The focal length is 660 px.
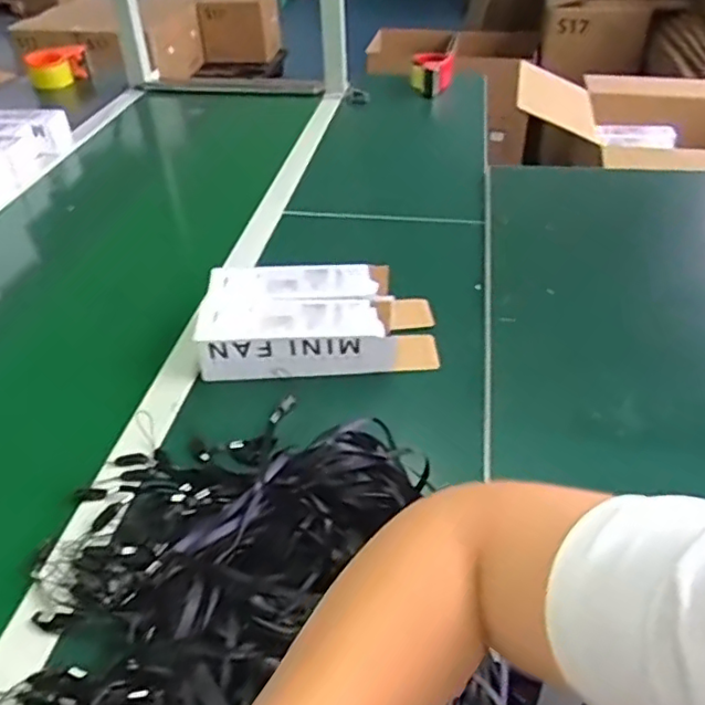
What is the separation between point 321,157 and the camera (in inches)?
56.57

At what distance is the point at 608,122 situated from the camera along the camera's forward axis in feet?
5.136

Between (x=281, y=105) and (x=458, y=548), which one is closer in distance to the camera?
(x=458, y=548)

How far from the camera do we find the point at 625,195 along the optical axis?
101.5 cm

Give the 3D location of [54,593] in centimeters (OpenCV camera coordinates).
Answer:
(-22.1, 17.9, 48.9)

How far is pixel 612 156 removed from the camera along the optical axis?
3.821ft

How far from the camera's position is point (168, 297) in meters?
1.851

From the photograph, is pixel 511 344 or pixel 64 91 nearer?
pixel 511 344

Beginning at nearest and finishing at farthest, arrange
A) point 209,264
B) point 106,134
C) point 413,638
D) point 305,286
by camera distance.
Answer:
point 413,638, point 305,286, point 106,134, point 209,264

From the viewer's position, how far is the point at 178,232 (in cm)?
177.5

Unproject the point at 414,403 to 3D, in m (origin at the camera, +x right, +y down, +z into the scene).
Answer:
(0.064, 0.052, 0.671)

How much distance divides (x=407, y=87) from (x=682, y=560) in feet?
4.455

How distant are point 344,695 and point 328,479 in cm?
25.5

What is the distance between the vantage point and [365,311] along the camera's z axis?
0.691 meters

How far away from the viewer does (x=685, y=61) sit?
2.260 metres

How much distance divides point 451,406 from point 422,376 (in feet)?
0.140

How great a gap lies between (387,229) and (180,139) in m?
0.879

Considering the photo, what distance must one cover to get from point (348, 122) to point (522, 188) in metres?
0.522

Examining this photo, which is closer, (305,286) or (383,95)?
(305,286)

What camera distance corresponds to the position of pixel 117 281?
1787mm

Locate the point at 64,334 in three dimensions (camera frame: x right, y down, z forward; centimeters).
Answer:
(-60.2, -3.8, 138.0)

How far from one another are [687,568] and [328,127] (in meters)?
1.292

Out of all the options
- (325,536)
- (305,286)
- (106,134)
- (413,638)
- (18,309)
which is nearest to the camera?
(413,638)
